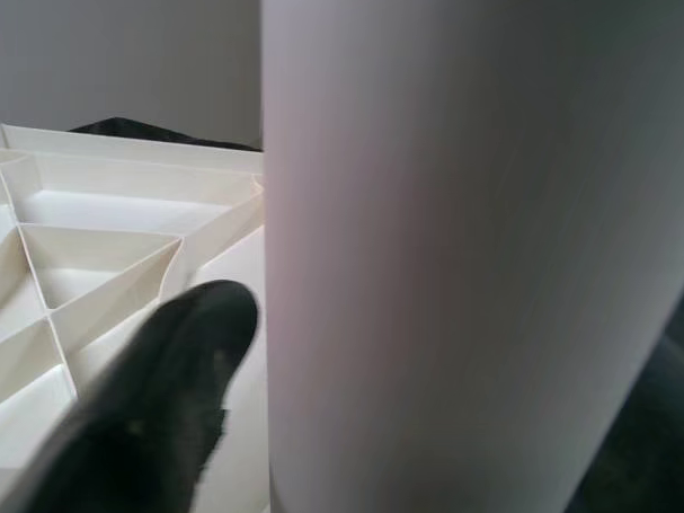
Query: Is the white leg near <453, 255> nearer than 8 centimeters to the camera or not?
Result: Yes.
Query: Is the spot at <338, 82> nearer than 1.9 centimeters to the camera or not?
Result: No.
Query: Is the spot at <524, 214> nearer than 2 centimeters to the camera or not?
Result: No.
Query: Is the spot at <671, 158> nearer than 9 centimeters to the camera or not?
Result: Yes.
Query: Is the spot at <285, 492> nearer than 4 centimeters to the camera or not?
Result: No.
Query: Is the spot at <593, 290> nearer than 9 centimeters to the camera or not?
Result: Yes.
